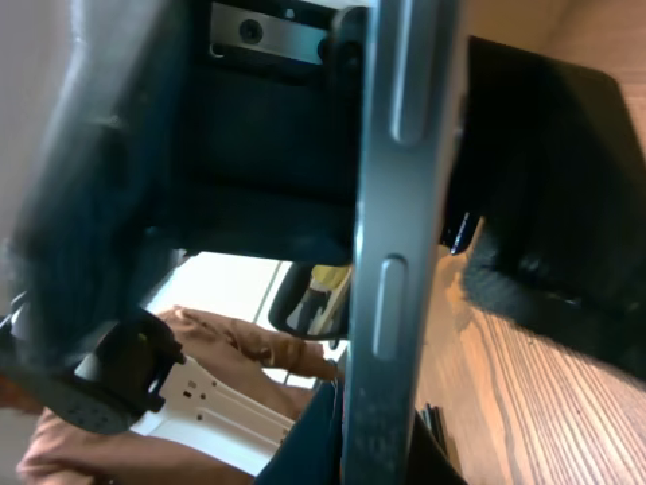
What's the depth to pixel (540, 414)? 40.8 cm
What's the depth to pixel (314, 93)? 11.4 cm
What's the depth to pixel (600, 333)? 7.3 cm
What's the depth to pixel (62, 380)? 33.9 cm
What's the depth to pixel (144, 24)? 7.4 cm
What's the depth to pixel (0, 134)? 245.3 cm
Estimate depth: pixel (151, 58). 7.6 cm
